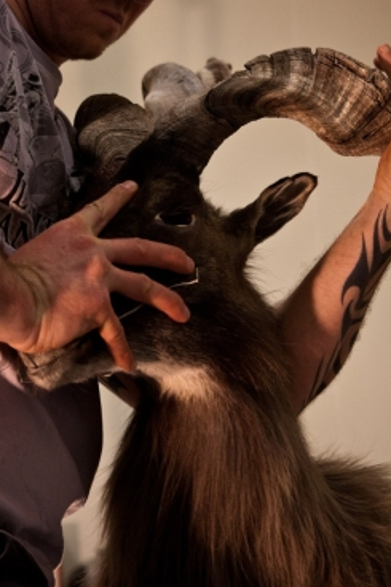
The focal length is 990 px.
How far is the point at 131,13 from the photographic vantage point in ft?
5.45

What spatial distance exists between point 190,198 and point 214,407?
13.2 inches

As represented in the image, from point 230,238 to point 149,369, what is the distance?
0.31 m

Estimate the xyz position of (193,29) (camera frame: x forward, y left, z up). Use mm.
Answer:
(3695, 6, 996)

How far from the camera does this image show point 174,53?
3.69m

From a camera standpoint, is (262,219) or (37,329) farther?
(262,219)

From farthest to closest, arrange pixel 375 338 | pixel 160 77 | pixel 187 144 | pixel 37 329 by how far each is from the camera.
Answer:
1. pixel 375 338
2. pixel 160 77
3. pixel 187 144
4. pixel 37 329

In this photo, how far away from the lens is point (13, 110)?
1370 mm

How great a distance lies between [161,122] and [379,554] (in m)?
0.81

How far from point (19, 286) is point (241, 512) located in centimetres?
66

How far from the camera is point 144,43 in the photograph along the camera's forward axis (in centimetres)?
369

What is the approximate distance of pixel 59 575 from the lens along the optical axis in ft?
8.74

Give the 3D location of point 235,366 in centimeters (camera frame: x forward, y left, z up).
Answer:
(156, -6, -11)

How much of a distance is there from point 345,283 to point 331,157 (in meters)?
2.00

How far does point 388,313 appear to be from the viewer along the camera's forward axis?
3.59m

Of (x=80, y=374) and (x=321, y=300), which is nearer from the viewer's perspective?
(x=80, y=374)

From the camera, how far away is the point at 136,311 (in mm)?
1416

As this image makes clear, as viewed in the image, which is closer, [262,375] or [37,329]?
[37,329]

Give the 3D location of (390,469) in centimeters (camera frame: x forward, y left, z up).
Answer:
(196, -38, -34)

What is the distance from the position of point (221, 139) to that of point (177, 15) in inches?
90.5

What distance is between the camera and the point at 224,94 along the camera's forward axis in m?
1.50

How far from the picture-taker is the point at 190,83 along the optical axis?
1.99 m

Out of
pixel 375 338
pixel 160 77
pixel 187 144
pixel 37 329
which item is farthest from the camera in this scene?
pixel 375 338
